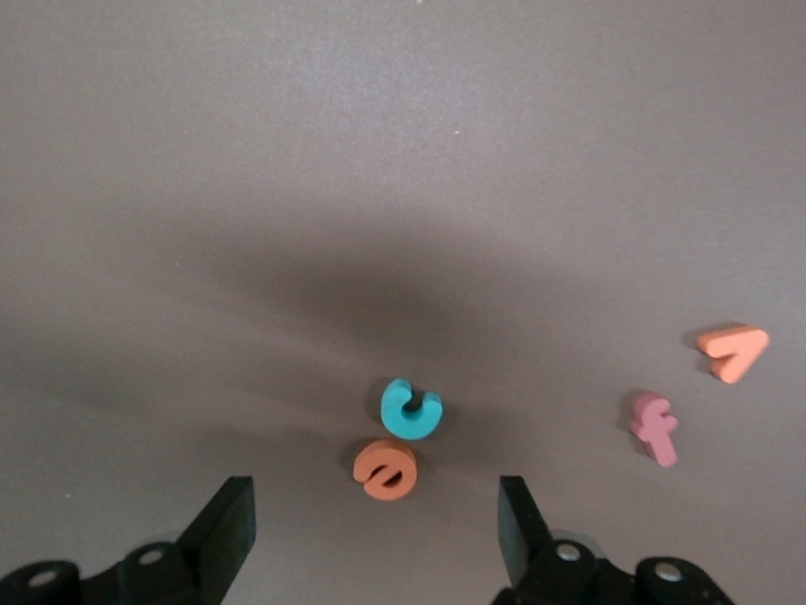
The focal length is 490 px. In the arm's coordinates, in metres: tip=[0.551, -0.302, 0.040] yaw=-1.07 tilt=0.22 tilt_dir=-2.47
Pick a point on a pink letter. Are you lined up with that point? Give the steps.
Pink letter: pixel (654, 426)
Where the gripper would land: (378, 423)
Error right in the picture ≈ 0.117 m
Error up in the picture ≈ -0.003 m
Picture right, in the arm's axes = (cos(yaw), sin(yaw)) = (cos(-1.07), sin(-1.07)) = (0.480, -0.877)
Picture up, in the arm's axes = (-sin(yaw), cos(yaw)) = (0.877, 0.480)
Move = error right · picture right + error up · picture up = 0.117 · (0.480, -0.877) + (-0.003) · (0.877, 0.480) = (0.054, -0.104) m
Target = tip + move = (0.551, -0.302) + (0.054, -0.104) = (0.605, -0.406) m
Length of the move = √(0.054² + (-0.104)²) = 0.117 m
Lined up (within 0.02 m)? 0.117 ≥ 0.02, so no
